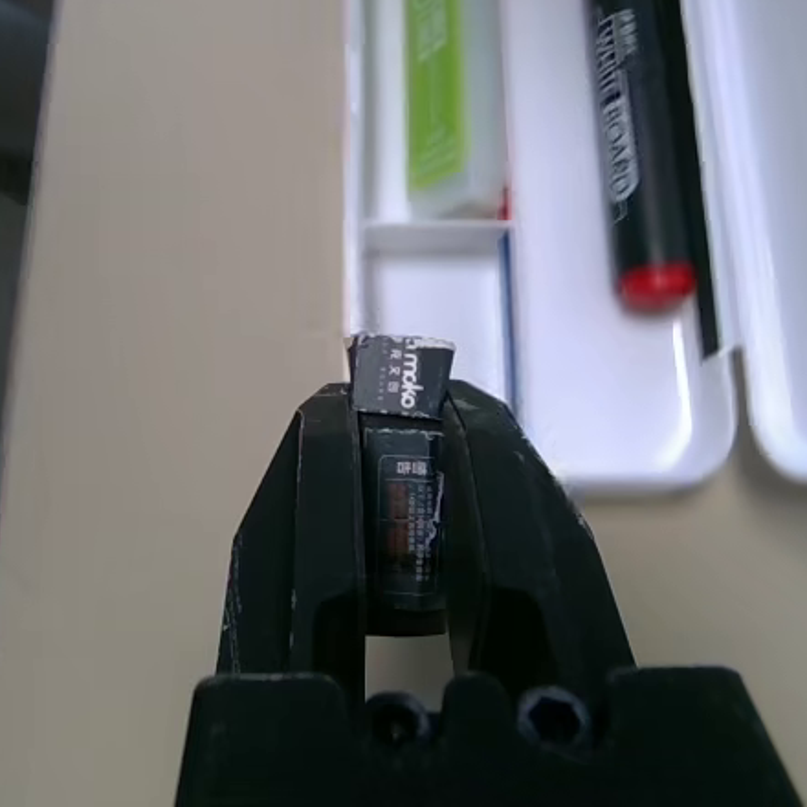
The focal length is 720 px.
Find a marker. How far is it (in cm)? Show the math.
Position in the image: (646, 206)
Endpoints: (600, 121), (669, 113)
Size in pixels = √((669 − 600)² + (121 − 113)²) = 69 px
True size ≈ 1.6 cm
Distance = focal length × true size ÷ size in pixels = 720 × 1.6 ÷ 69 = 16.7 cm
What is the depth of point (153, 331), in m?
0.180
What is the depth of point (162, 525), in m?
0.169
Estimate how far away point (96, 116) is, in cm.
19.4
